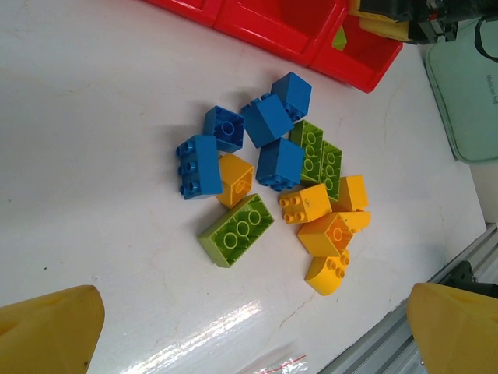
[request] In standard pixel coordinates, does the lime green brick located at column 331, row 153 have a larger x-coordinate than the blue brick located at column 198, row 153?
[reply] Yes
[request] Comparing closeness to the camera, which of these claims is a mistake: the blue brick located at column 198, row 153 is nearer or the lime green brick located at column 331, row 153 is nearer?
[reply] The lime green brick is nearer
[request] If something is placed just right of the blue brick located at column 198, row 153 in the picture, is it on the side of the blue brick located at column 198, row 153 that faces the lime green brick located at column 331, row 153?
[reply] Yes
